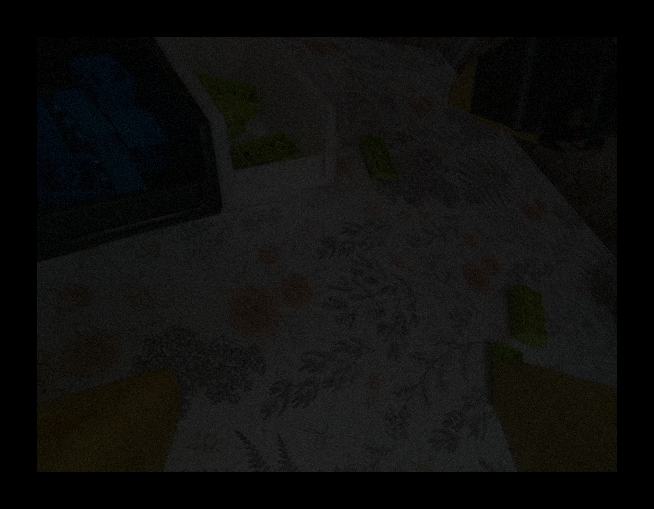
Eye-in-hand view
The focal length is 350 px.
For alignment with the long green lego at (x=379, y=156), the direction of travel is right.
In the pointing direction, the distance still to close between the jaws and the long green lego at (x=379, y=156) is 36.8 cm.
